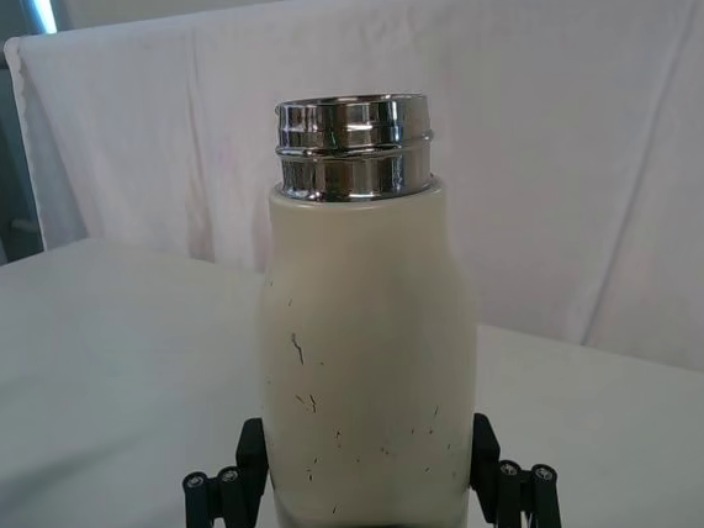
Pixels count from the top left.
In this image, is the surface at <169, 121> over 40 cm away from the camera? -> yes
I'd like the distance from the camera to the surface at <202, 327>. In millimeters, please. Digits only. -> 482
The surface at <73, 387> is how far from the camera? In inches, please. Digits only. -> 15.5
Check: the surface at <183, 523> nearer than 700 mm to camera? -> yes
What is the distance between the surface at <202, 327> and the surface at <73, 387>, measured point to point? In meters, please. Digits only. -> 0.126
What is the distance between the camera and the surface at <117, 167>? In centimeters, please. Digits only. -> 77.6
